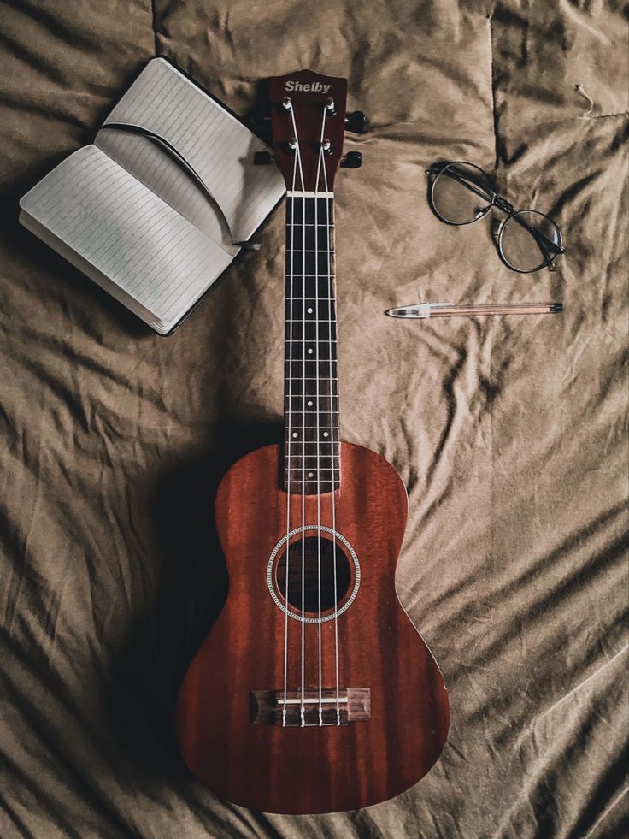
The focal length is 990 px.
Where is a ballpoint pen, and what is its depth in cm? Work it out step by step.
Pixel: (473, 310)
Opposite edges: (385, 313), (561, 308)
Span in pixels = √((561 − 385)² + (313 − 308)²) = 176 px
Physical span ≈ 14.4 cm
Depth = focal length × physical span ÷ span in pixels = 990 × 14.4 ÷ 176 = 81.0 cm
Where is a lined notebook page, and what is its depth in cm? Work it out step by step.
Pixel: (126, 234)
Opposite edges: (48, 174), (202, 292)
Span in pixels = √((202 − 48)² + (292 − 174)²) = 194 px
Physical span ≈ 14.9 cm
Depth = focal length × physical span ÷ span in pixels = 990 × 14.9 ÷ 194 = 76.0 cm
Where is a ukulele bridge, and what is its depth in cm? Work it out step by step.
Pixel: (310, 706)
Opposite edges: (250, 708), (370, 705)
Span in pixels = √((370 − 250)² + (708 − 705)²) = 120 px
Physical span ≈ 8.3 cm
Depth = focal length × physical span ÷ span in pixels = 990 × 8.3 ÷ 120 = 68.5 cm
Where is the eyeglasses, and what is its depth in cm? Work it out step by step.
Pixel: (477, 201)
Opposite edges: (426, 170), (555, 268)
Span in pixels = √((555 − 426)² + (268 − 170)²) = 162 px
Physical span ≈ 13.5 cm
Depth = focal length × physical span ÷ span in pixels = 990 × 13.5 ÷ 162 = 82.5 cm
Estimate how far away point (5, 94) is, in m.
0.799
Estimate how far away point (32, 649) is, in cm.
75.4
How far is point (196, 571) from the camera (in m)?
0.763
